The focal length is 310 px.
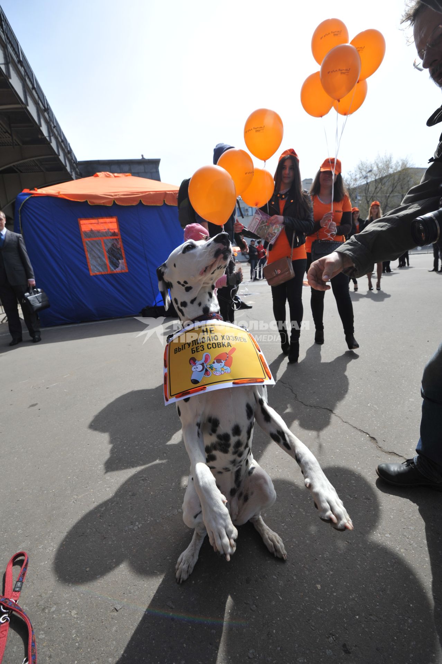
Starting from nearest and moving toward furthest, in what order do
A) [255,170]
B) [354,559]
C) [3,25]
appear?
1. [354,559]
2. [255,170]
3. [3,25]

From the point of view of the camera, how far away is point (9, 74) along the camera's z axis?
7.11m

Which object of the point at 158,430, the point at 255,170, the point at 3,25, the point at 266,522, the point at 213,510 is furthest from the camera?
the point at 3,25

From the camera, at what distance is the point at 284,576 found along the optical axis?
58.8 inches

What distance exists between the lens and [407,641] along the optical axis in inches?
47.3

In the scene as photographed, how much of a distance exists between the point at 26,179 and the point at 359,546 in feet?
62.7

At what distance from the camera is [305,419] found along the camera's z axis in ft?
9.19

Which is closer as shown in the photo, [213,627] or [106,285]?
[213,627]

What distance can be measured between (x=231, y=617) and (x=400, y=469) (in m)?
1.29

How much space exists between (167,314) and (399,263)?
12318mm

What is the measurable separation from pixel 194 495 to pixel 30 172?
1851 centimetres

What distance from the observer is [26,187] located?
50.8 ft

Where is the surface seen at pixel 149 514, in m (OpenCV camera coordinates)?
(-0.44, 1.13, 1.95)

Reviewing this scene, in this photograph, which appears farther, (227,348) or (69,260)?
(69,260)

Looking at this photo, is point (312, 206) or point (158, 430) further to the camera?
point (312, 206)

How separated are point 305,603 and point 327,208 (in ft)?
12.9

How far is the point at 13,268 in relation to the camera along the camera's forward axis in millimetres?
6246

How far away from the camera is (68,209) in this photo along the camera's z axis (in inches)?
305

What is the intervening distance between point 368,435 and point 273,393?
3.49 ft

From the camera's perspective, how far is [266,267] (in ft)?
12.4

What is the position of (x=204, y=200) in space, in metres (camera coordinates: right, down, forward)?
(-0.16, -1.23, 2.92)

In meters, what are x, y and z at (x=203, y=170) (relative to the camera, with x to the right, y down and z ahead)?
(-0.16, -1.48, 2.88)

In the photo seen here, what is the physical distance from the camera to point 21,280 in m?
6.35
